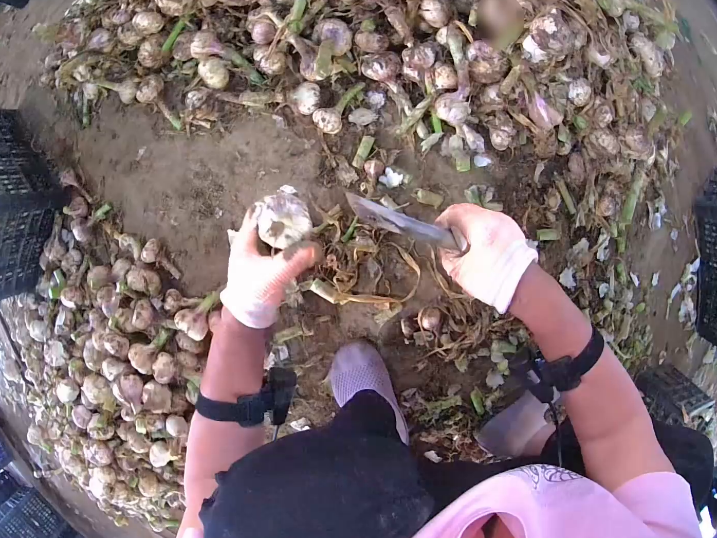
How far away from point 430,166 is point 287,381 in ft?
1.16

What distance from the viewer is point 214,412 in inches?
10.98

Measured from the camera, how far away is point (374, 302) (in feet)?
1.52

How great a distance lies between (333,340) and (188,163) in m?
0.37

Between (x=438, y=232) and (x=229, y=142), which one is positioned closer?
(x=438, y=232)

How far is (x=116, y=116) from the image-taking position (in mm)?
414

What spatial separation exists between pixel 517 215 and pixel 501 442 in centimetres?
39.0

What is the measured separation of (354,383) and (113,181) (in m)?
0.57

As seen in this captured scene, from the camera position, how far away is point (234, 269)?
288 mm

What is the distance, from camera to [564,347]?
0.808 feet

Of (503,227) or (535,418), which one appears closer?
(503,227)

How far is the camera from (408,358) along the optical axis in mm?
490

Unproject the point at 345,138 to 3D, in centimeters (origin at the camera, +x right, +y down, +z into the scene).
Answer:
(-1.5, -19.1, 43.7)

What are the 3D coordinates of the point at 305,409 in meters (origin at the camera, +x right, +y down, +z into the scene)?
(-0.089, 0.251, 0.518)

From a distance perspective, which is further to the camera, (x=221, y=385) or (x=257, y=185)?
(x=257, y=185)

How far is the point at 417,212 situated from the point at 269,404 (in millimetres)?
327

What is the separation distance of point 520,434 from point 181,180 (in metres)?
0.71

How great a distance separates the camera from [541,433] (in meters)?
0.39

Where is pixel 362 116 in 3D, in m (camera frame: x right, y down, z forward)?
(0.012, -0.220, 0.422)

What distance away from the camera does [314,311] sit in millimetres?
484

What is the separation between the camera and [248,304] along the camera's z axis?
27.7 cm
